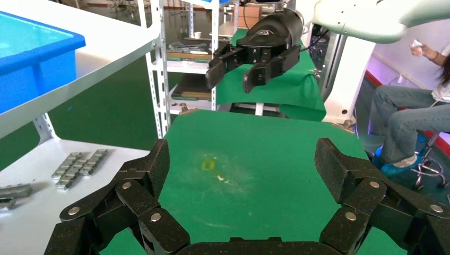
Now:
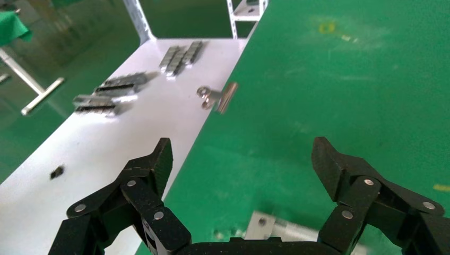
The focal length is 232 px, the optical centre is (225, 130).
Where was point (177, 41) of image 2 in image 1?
[82, 144]
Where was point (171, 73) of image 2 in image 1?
[63, 185]
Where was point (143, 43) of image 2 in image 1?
[44, 142]
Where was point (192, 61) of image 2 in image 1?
[90, 172]
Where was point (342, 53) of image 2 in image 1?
[213, 195]
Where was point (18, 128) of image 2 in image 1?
out of view
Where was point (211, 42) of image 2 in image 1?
[117, 151]
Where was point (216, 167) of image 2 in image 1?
out of view
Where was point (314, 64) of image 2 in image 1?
[189, 205]
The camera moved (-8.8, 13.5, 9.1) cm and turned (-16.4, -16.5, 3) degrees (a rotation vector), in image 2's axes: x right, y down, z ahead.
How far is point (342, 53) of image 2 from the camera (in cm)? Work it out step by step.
In image 1: (213, 195)
Lens distortion: small
With the camera's turn undone = (213, 195) rotated by (16.4, 16.5, -3) degrees = (282, 126)
Disparity in y = 126 - 53 = 73 px
Pixels from centre = 126 - 130 = -4 px
Depth = (focal length * move down - pixels from centre * move ahead) / disparity = (232 * 13.5 - (-4) * 9.1) / 73 = (3132 - (-36.4)) / 73 = 3168.4 / 73 = 43.4 cm
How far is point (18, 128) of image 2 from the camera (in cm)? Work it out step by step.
In image 1: out of view, so can't triangulate
Estimated depth: about 198.1 cm
